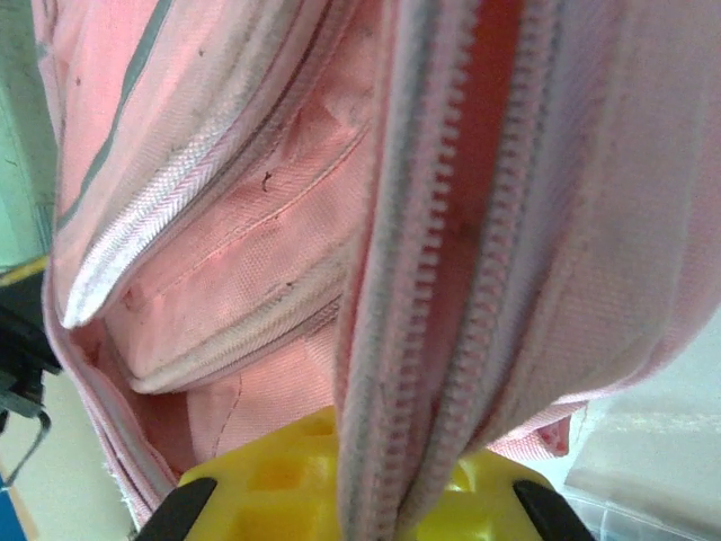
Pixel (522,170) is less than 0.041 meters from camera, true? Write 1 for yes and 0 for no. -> 0
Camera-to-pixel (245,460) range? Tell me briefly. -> Somewhere near 0.069 meters.
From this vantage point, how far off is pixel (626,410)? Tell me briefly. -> It's about 0.183 meters away.
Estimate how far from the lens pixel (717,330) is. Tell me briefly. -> About 0.156 meters.
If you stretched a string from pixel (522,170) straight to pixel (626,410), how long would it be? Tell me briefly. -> About 0.166 meters.
